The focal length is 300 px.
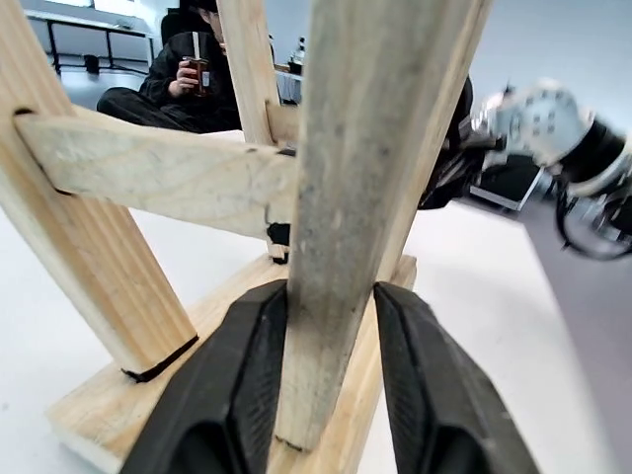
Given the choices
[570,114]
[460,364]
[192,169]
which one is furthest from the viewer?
[570,114]

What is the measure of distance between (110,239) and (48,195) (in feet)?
0.08

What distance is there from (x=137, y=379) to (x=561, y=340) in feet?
1.39

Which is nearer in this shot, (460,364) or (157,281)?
(460,364)

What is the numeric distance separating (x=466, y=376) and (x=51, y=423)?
184mm

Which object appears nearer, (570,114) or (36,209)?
(36,209)

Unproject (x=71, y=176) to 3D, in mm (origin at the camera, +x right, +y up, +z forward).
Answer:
(-85, 28, 101)

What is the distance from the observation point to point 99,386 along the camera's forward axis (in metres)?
0.15

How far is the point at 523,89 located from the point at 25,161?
0.37 meters

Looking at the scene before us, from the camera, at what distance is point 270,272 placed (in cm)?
23.6

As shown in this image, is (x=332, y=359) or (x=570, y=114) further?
(x=570, y=114)

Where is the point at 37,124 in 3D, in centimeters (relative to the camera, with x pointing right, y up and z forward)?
(-9.1, 4.3, 9.3)

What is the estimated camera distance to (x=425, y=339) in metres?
0.07

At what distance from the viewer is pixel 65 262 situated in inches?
4.44

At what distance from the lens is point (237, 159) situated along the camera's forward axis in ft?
0.26

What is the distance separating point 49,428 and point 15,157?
0.13m

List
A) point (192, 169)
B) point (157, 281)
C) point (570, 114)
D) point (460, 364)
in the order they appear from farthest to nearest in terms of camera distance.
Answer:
point (570, 114)
point (157, 281)
point (192, 169)
point (460, 364)

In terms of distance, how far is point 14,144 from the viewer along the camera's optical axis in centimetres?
9.5

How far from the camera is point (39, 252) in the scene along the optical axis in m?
0.11

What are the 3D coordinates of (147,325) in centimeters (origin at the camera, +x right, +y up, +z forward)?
(-8.7, -3.2, 14.7)

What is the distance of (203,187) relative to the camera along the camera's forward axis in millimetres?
88

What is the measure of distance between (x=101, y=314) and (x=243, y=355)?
0.10m

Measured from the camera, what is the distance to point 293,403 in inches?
4.68
